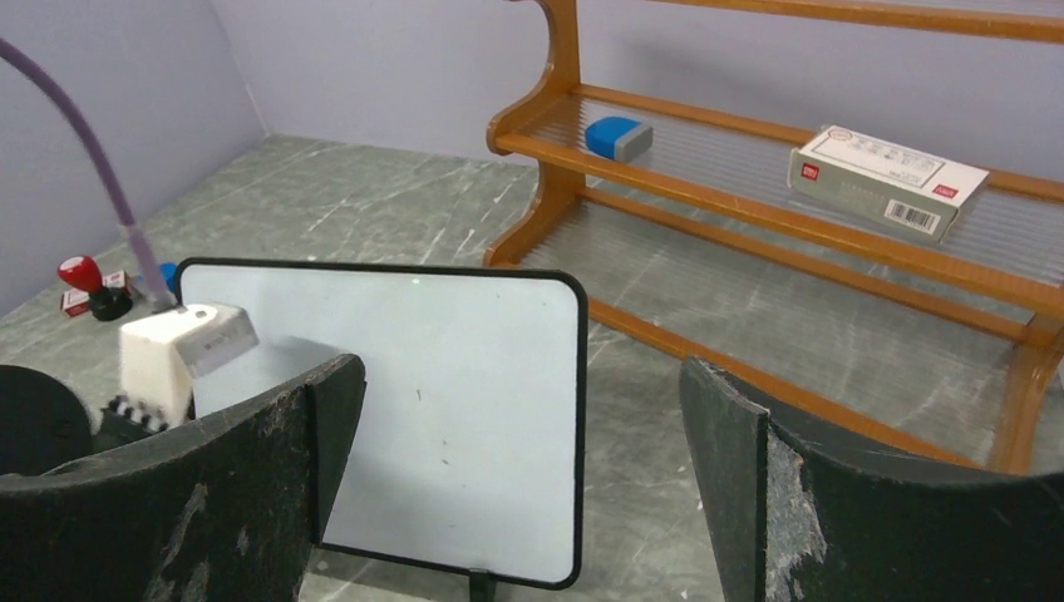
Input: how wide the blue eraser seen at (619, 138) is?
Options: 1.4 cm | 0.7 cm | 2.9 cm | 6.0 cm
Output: 6.0 cm
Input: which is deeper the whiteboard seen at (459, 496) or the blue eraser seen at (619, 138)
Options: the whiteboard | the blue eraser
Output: the blue eraser
